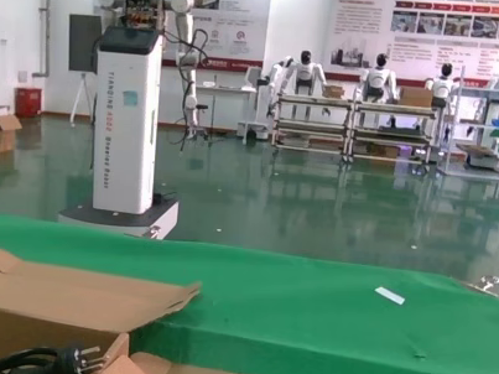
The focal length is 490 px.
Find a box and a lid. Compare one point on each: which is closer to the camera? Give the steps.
Box: pixel (414, 97), depth ≈ 566.0 cm
Lid: pixel (63, 295), depth ≈ 57.3 cm
Depths: 57.3 < 566.0
Closer to the camera: lid
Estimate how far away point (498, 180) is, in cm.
542.4
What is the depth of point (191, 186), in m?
4.331
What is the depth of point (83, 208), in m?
2.657
